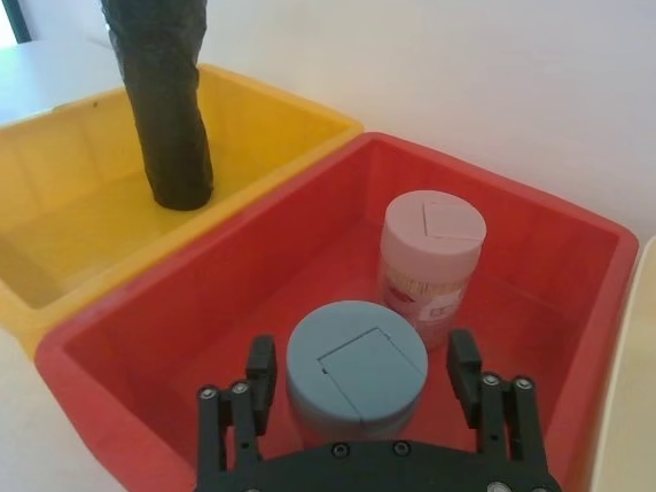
Is the surface at (265, 319) farther from the camera than the surface at (393, 8), or is it the other way around?
the surface at (393, 8)
The red bin at pixel (319, 258) is how far from the surface at (265, 319)?
about 54 mm
Between the surface at (335, 56) and the surface at (606, 208), which is nearer the lens?
the surface at (606, 208)
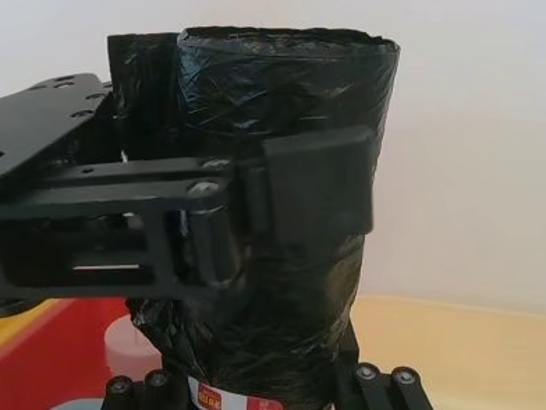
Is the surface at (392, 257) farther from the camera than the surface at (35, 243), or is it the other way around?
the surface at (392, 257)
The surface at (408, 230) is how far from the surface at (392, 257)?
about 24 mm
Between the surface at (137, 364) and the surface at (134, 13), which is nearer the lens?
the surface at (137, 364)
